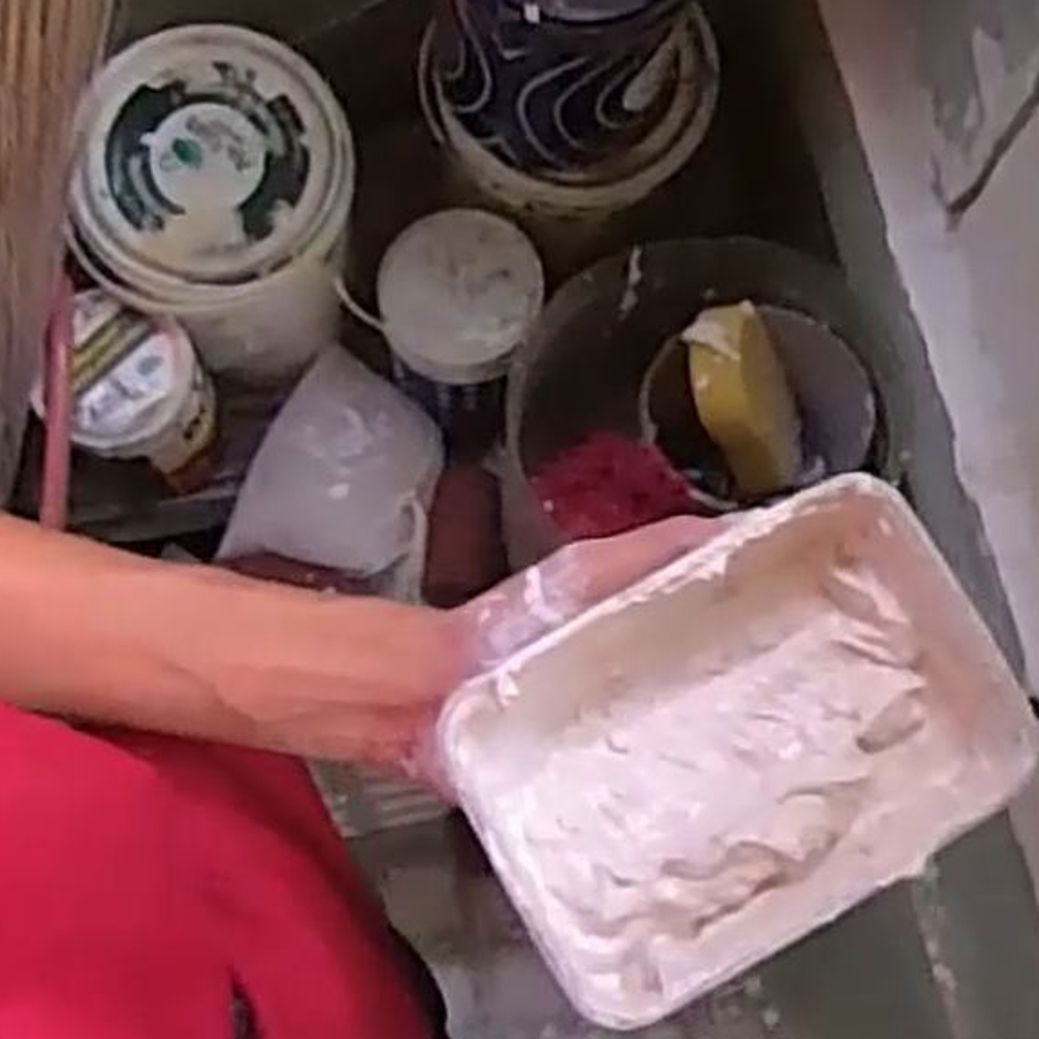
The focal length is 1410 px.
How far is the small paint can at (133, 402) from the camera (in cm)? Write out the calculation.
Edge pixels: (77, 293), (196, 483)
Physical size: about 15.0 cm
Size in the image = sqrt((196 - 77)^2 + (483 - 293)^2) = 224 px
Distance from the camera = focal length * physical size / size in the image = 1410 * 15.0 / 224 = 94.4 cm
